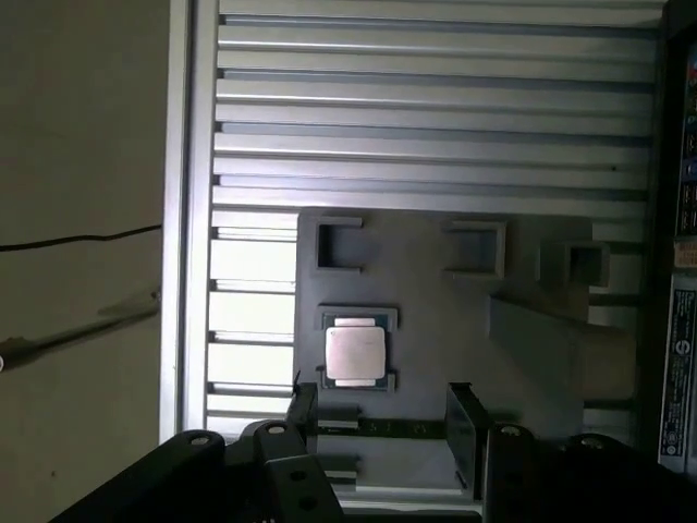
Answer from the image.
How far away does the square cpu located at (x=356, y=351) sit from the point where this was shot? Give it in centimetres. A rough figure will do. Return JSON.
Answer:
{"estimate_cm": 30}
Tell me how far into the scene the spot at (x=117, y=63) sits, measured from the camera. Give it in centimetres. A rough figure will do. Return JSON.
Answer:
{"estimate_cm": 113}
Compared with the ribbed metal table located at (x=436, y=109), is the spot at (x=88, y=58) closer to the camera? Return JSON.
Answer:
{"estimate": false}
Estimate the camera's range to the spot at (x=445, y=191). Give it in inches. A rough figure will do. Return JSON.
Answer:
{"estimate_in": 13}
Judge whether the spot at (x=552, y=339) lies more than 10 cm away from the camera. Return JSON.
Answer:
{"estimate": true}
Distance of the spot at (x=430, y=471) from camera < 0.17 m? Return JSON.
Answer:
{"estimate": false}
